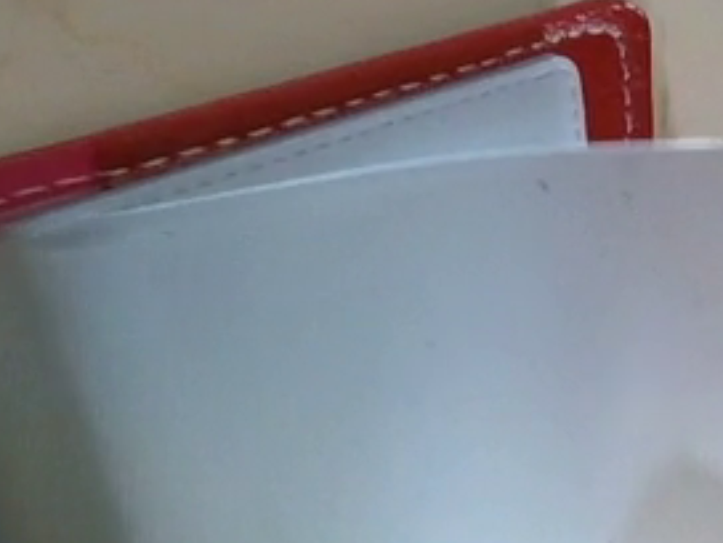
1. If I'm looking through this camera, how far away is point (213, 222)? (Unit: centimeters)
Maybe 9cm.
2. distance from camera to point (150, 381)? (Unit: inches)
About 4in.
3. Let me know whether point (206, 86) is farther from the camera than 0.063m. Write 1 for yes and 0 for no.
1
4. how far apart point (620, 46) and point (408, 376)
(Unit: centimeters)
About 4cm.
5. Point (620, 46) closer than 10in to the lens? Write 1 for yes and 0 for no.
1
